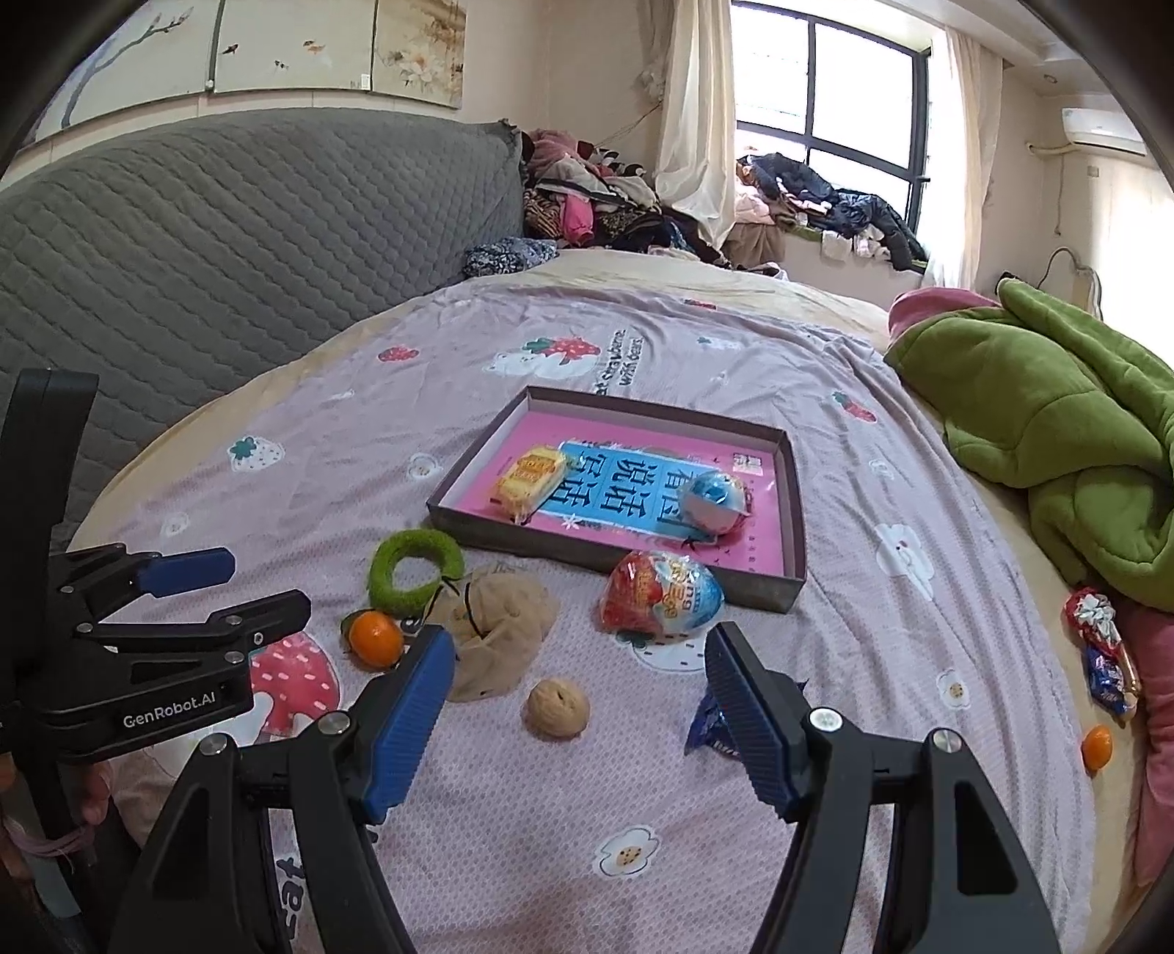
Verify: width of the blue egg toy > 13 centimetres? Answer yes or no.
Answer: no
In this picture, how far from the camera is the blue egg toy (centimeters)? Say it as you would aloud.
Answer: thirty-three centimetres
